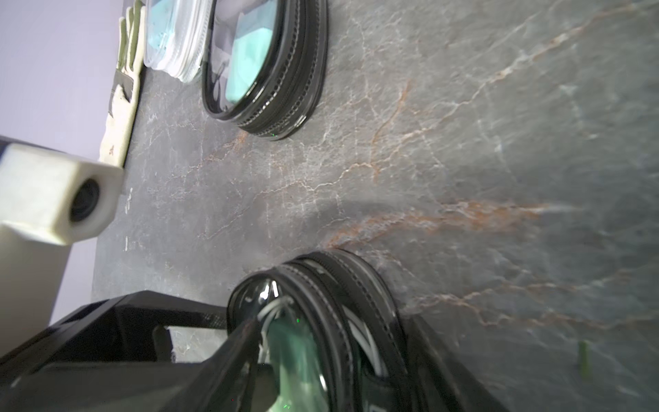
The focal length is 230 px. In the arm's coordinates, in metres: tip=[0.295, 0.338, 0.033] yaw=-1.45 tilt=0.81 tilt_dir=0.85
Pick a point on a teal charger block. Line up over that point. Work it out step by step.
Teal charger block: at (296, 356)
Going straight down, the gripper lands at: (332, 331)
Error right in the image ≈ -0.011 m
Error up in the image ≈ -0.008 m
Image right, in the arm's axes = (cos(yaw), sin(yaw)) = (cos(-1.45), sin(-1.45)) = (0.121, -0.993)
Image up, in the arm's axes = (-sin(yaw), cos(yaw)) = (0.993, 0.121)
Move = error right * image right + error up * image up = -0.011 * (0.121, -0.993) + (-0.008) * (0.993, 0.121) = (-0.009, 0.010) m
Target = tip + move = (0.295, 0.338) + (-0.009, 0.010) = (0.286, 0.348) m
Length of the move = sqrt((-0.009)^2 + 0.010^2) = 0.013 m
Lined up already (within 0.02 m)? 0.013 < 0.02, so yes
